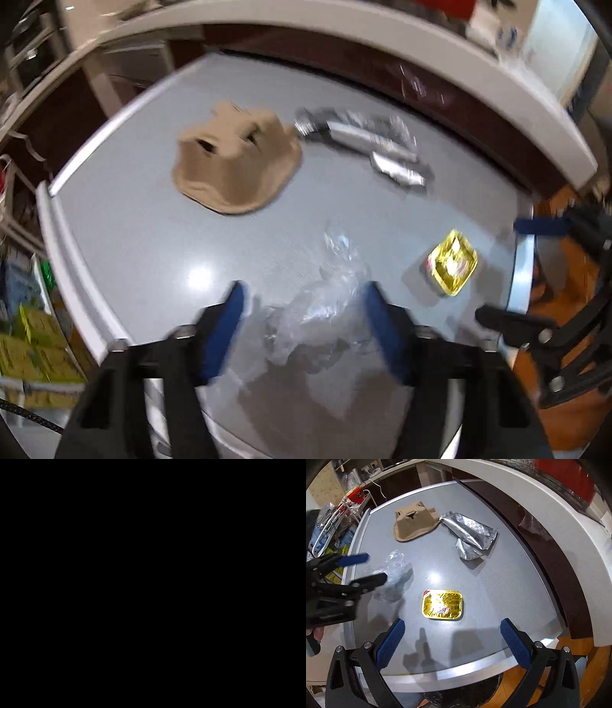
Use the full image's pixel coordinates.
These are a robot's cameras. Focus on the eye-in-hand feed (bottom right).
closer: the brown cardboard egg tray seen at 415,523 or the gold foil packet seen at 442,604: the gold foil packet
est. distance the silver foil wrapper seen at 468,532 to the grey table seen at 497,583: 9.3 cm
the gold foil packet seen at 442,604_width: 5.1 cm
